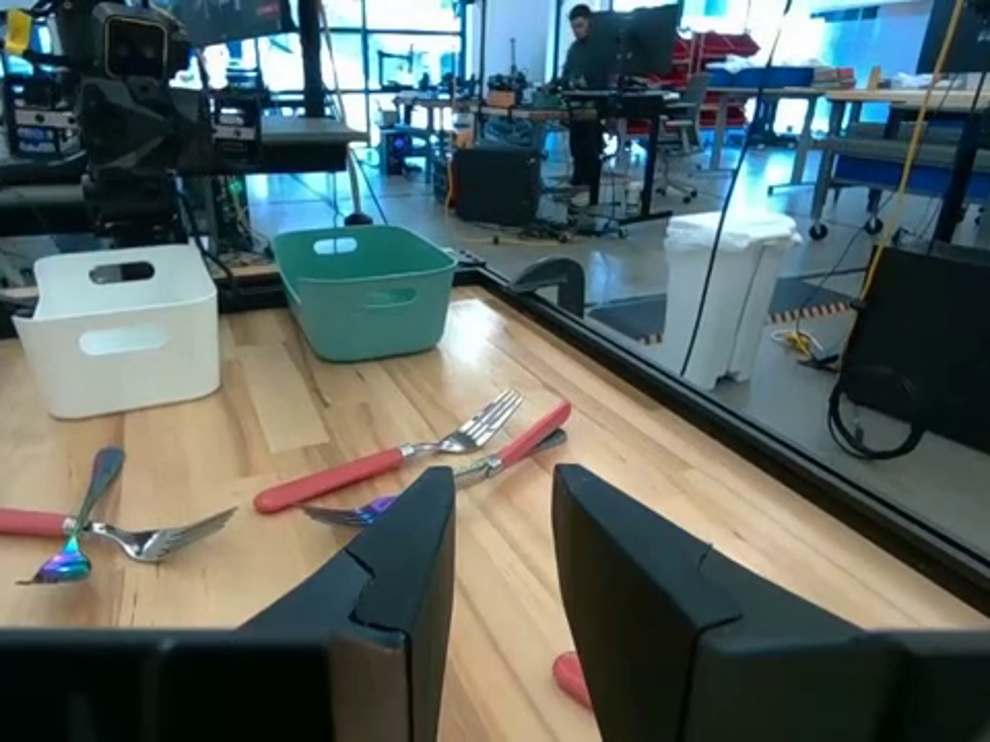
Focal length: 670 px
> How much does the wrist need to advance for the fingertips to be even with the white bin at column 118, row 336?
About 35.8 centimeters, forward only.
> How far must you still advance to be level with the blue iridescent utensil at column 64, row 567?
Something like 17.1 centimeters.
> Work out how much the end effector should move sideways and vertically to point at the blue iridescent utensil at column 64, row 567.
Slide 19.6 centimeters to the left and 14.4 centimeters down.
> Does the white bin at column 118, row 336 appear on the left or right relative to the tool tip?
Pretty sure it's left.
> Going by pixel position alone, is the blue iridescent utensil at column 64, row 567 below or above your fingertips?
The blue iridescent utensil at column 64, row 567 appears below the fingertips in the photo.
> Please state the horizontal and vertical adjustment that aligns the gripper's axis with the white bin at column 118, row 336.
To center the white bin at column 118, row 336 on the tool axis, the gripper moves 24.6 centimeters to the left and 8.6 centimeters down.
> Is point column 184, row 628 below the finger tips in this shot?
Yes.
